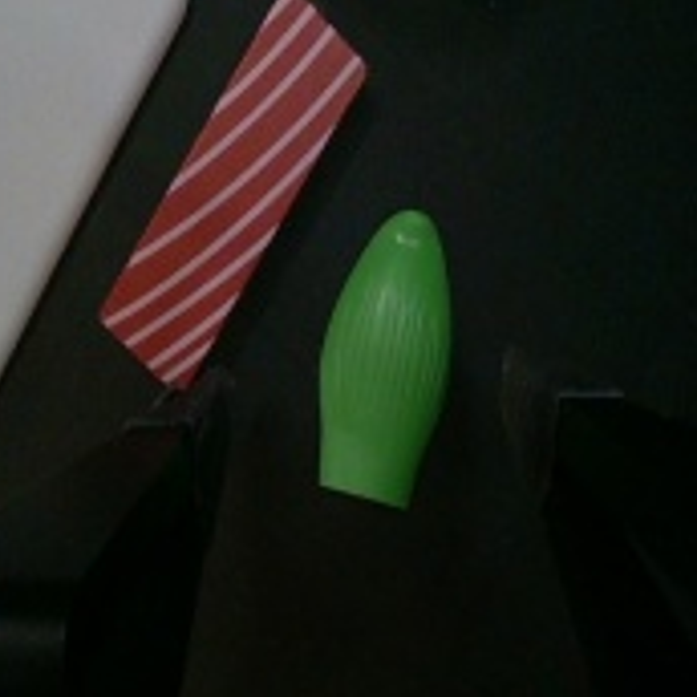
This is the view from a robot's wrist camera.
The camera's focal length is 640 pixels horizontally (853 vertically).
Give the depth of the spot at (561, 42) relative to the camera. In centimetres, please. 16.6 cm.
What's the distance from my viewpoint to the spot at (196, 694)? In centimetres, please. 17.3 cm.
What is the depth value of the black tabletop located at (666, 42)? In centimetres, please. 16.9 cm.
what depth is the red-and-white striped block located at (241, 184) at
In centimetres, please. 15.6 cm.
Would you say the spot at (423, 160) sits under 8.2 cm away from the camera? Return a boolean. False
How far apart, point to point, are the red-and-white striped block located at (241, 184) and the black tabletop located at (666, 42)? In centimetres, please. 11.6 cm.
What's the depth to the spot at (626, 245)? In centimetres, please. 17.3 cm.
